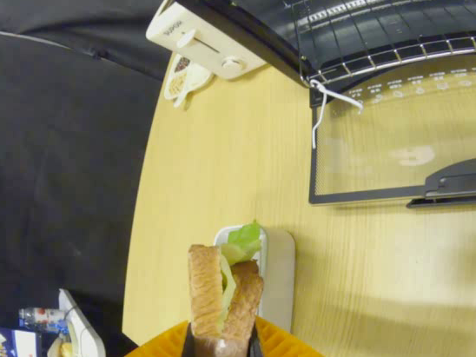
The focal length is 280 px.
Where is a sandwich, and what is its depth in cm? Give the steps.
Location: (216, 317)
Edge pixels: (192, 318), (256, 316)
Size in pixels = sqrt((256 - 192)^2 + (318 - 316)^2) = 64 px
Real size ≈ 2.9 cm
Depth = focal length * real size / size in pixels = 280 * 2.9 / 64 = 12.7 cm
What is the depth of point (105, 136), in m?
0.804
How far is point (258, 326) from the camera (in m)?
0.126
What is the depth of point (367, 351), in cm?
20.3
